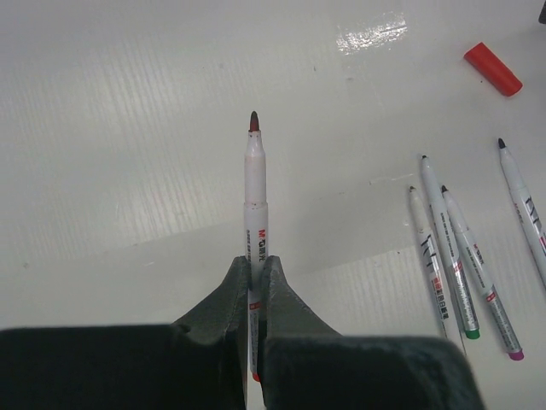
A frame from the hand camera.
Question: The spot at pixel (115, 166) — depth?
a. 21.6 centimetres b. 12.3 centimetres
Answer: a

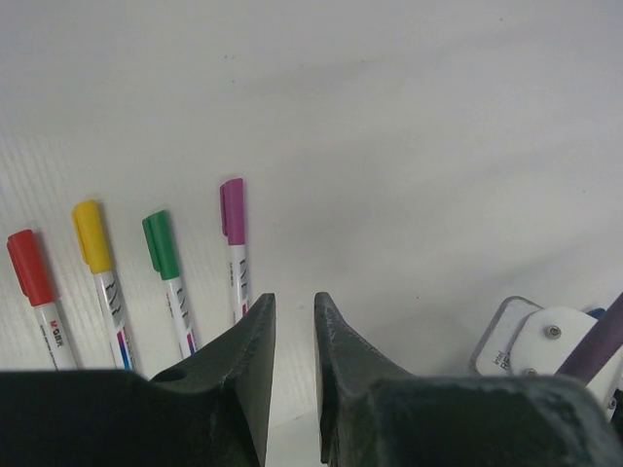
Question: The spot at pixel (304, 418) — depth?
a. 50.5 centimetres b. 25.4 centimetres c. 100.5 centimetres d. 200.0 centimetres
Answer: b

